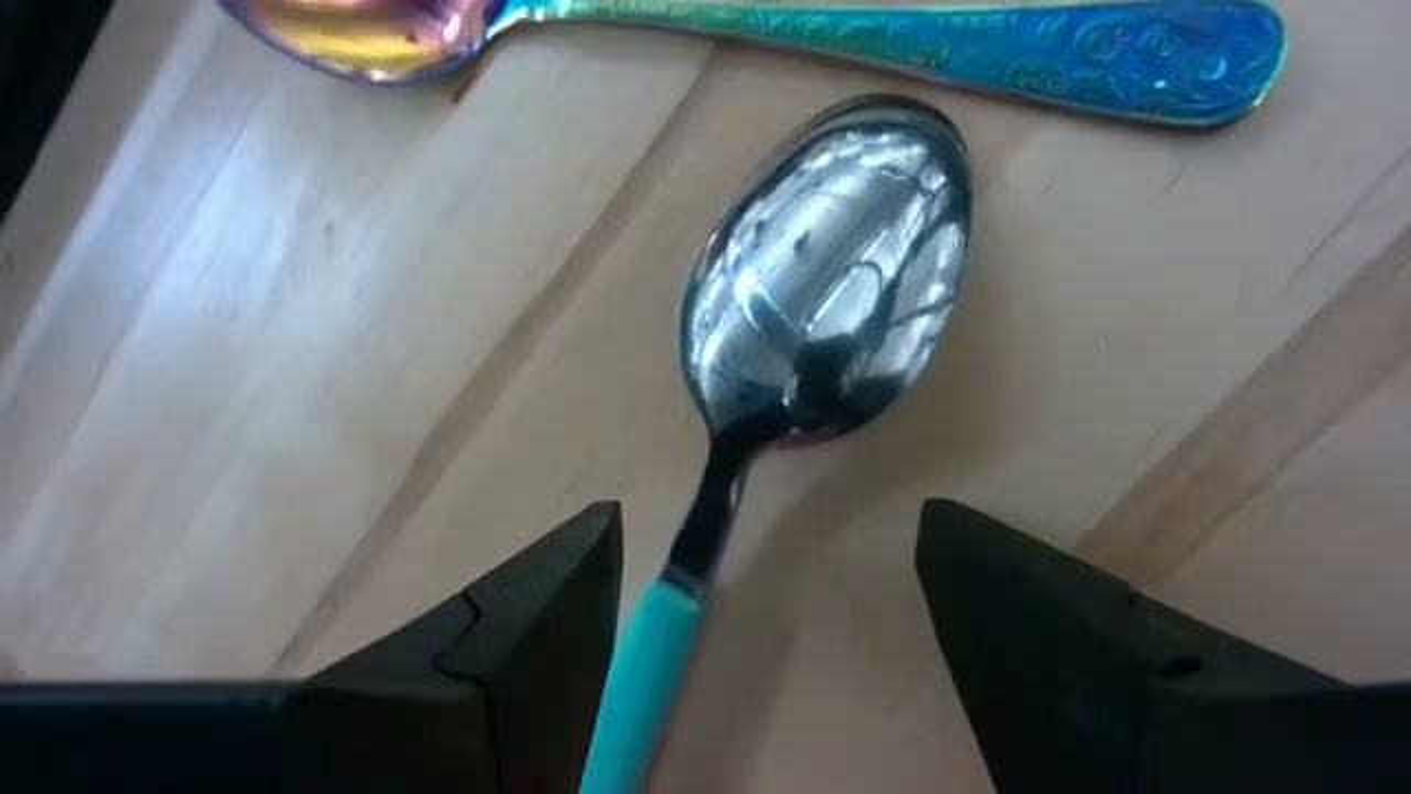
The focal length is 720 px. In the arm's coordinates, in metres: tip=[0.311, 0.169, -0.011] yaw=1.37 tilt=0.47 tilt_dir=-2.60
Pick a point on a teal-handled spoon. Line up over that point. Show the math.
Teal-handled spoon: at (821, 254)
Spot straight below the gripper: (786, 522)
Gap right in the image ~ 0.008 m
Gap up in the image ~ 0.041 m
Image right, in the arm's axes = (cos(yaw), sin(yaw)) = (cos(1.37), sin(1.37)) = (0.199, 0.980)
Image up, in the arm's axes = (-sin(yaw), cos(yaw)) = (-0.980, 0.199)
Move = gap right * image right + gap up * image up = 0.008 * (0.199, 0.980) + 0.041 * (-0.980, 0.199) = (-0.039, 0.016) m
Goal = tip + move = (0.311, 0.169) + (-0.039, 0.016) = (0.272, 0.185) m
Length of the move = sqrt((-0.039)**2 + 0.016**2) = 0.042 m
Lined up already (within 0.02 m)? 0.042 >= 0.02, so no
